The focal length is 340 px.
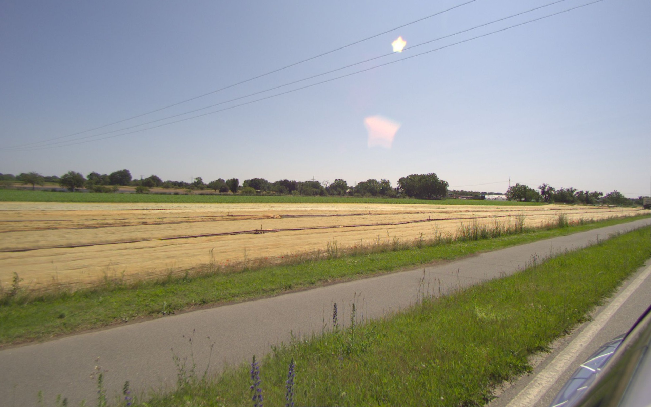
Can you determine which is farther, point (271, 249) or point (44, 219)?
point (44, 219)

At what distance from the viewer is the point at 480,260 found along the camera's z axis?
10816mm

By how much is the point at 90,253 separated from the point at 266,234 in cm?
813

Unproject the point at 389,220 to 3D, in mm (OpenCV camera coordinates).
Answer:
(5987, 1782, 29740)

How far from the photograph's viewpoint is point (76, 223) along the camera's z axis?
25838 mm

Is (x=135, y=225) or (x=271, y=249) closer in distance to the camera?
(x=271, y=249)

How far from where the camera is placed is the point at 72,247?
13454mm

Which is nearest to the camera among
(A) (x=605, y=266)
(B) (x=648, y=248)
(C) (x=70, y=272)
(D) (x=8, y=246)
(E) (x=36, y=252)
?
(A) (x=605, y=266)

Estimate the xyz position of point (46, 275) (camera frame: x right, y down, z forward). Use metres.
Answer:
(-6.58, 1.74, 8.07)

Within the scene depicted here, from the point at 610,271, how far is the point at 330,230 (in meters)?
15.0

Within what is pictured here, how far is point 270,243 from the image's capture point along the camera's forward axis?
45.5ft

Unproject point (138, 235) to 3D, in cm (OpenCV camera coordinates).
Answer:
(-968, 182, 1782)

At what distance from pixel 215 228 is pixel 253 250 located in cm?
1033

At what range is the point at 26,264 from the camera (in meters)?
10.2

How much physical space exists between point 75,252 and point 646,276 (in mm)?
16596

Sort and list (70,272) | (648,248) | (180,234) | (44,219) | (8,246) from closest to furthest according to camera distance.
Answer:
1. (70,272)
2. (648,248)
3. (8,246)
4. (180,234)
5. (44,219)

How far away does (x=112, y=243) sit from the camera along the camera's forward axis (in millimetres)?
14926

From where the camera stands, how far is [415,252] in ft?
36.7

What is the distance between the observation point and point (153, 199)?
76310 millimetres

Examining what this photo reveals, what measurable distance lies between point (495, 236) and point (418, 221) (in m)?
13.0

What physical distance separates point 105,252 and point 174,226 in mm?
11552

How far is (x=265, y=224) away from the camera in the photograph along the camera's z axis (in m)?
24.2

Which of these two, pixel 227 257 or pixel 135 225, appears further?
pixel 135 225
